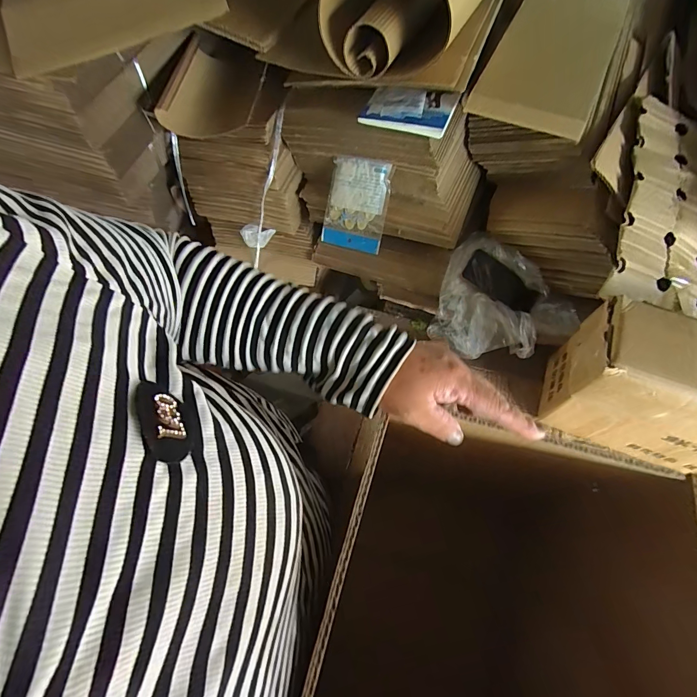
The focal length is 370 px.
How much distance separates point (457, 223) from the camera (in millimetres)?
767

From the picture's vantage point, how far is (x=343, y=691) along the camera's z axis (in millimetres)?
447

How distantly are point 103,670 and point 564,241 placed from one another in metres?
0.85

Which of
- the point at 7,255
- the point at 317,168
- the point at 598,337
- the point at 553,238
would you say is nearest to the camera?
the point at 7,255

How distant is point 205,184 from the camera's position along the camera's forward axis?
0.89m

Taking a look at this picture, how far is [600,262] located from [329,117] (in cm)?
60.7

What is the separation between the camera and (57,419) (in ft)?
0.48

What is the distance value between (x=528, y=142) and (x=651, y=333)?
1.485 ft

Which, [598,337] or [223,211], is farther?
[223,211]

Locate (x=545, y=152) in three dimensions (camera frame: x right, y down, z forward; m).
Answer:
(0.392, -0.389, 0.737)

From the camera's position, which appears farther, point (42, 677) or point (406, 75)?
point (406, 75)

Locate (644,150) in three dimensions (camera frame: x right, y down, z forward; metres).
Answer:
(0.557, -0.373, 0.698)

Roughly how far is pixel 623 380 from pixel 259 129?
80.2cm

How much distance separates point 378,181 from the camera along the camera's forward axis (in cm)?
75.7

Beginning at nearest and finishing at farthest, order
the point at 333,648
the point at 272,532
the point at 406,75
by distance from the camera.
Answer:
the point at 272,532 → the point at 333,648 → the point at 406,75

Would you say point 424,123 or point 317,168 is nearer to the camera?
point 424,123

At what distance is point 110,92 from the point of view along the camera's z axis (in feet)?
2.44

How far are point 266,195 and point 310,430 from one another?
54.1 cm

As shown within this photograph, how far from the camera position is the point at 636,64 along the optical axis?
2.724 ft

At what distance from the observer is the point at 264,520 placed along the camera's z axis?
0.20 metres

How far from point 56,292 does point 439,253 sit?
0.76 m

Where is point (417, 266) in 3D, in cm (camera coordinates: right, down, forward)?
(15.5, -18.5, 83.3)

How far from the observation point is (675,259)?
25.63 inches
